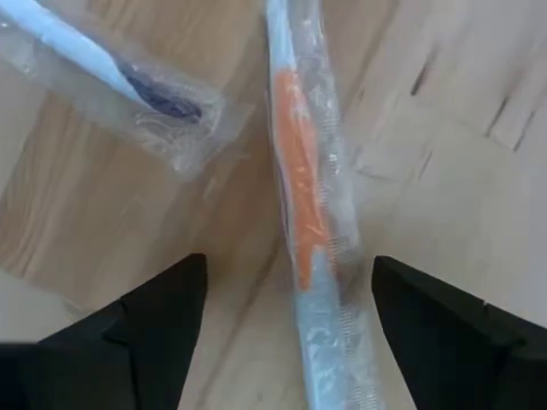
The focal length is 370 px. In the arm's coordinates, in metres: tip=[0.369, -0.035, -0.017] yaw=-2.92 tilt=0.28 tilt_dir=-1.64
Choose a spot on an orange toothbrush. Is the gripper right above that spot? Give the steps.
Orange toothbrush: pixel (303, 195)
Going straight down, the gripper lands at: (290, 269)
Offset right in the image ≈ 0.002 m
Offset up in the image ≈ 0.023 m
Image right, in the arm's axes = (cos(yaw), sin(yaw)) = (cos(-2.92), sin(-2.92)) = (-0.976, -0.220)
Image up, in the arm's axes = (-sin(yaw), cos(yaw)) = (0.220, -0.976)
Move = offset right × image right + offset up × image up = 0.002 × (-0.976, -0.220) + 0.023 × (0.220, -0.976) = (0.003, -0.023) m
New position = tip + move = (0.369, -0.035) + (0.003, -0.023) = (0.372, -0.058) m
Distance to move = √(0.003² + (-0.023)²) = 0.023 m
Lined up (within 0.02 m)? 0.023 ≥ 0.02, so no
